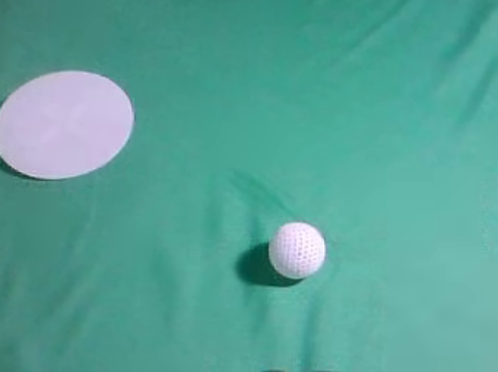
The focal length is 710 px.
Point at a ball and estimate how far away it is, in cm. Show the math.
Pixel: (298, 245)
Edge pixels: (297, 222), (297, 279)
Apparent size = 279 - 222 = 57 px
Actual size: about 3.9 cm
Depth = focal length * actual size / apparent size = 710 * 3.9 / 57 = 48.6 cm
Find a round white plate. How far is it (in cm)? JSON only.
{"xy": [64, 124], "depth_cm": 63.4}
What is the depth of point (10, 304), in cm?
52.8
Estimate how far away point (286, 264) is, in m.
0.491
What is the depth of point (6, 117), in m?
0.646
